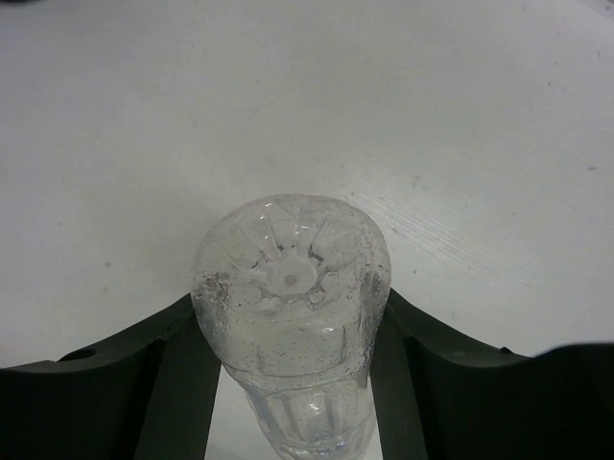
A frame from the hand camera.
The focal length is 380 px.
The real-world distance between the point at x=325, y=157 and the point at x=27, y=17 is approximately 37.1cm.
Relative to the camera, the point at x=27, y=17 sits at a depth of 42.1cm.
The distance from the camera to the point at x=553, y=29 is 38.9cm.
